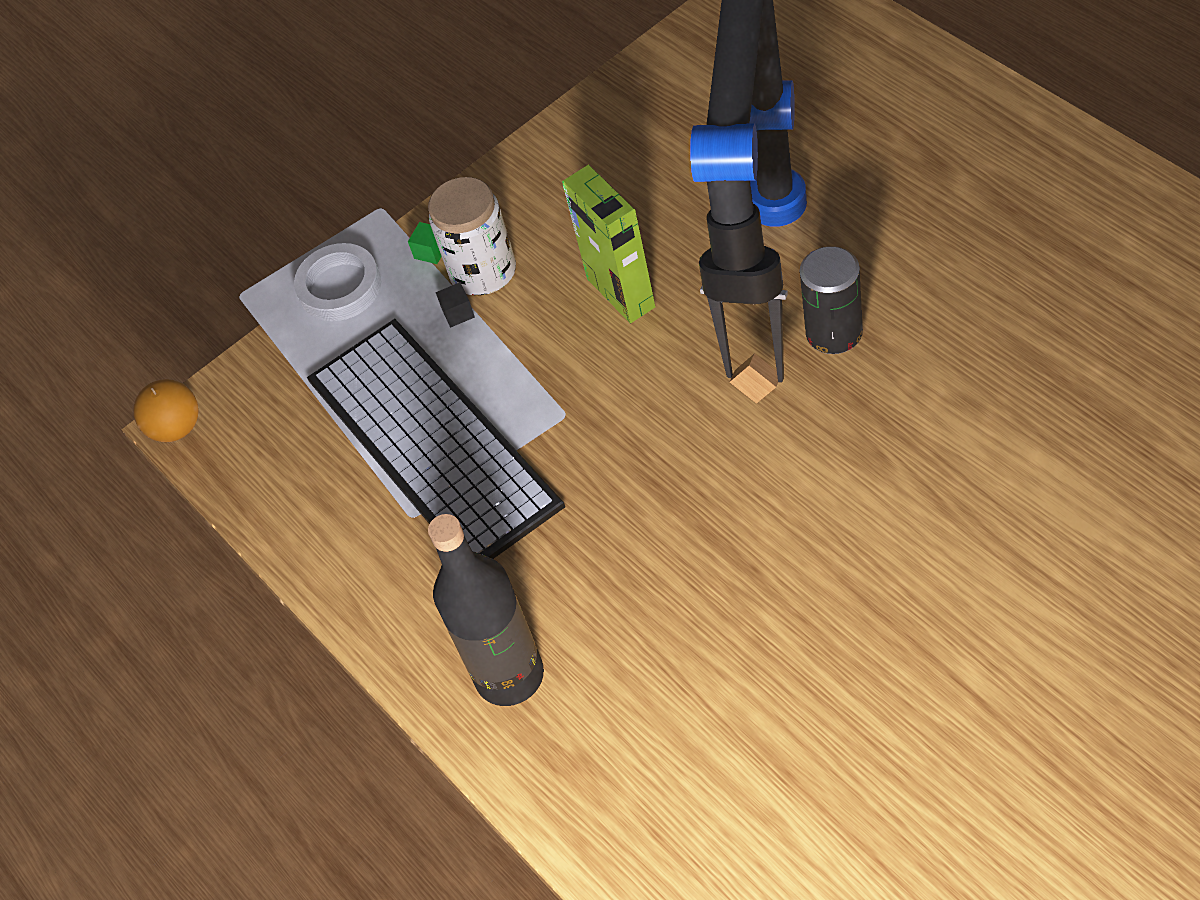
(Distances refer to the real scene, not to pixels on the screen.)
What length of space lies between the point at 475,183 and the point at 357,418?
12.30 inches

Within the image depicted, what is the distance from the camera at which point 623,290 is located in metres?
2.037

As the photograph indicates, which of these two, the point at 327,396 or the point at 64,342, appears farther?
the point at 64,342

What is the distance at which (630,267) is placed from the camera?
79.36 inches

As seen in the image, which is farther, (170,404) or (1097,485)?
(170,404)

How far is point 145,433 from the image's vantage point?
206.6cm

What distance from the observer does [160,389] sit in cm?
205.6

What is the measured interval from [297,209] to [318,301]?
1.386m

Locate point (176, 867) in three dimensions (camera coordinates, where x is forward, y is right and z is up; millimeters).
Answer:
(2733, -664, -654)

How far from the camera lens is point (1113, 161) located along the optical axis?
211.1cm

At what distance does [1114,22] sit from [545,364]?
1870 mm

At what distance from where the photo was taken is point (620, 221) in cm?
195.0

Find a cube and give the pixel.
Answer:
(455,304)

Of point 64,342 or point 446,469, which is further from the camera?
point 64,342

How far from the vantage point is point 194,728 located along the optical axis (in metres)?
2.865

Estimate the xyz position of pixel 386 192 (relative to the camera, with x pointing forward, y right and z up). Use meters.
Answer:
(3.471, -0.425, 0.513)

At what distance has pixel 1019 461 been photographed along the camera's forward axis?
1.899 metres

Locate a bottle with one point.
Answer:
[484,618]

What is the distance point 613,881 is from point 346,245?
90.2 cm
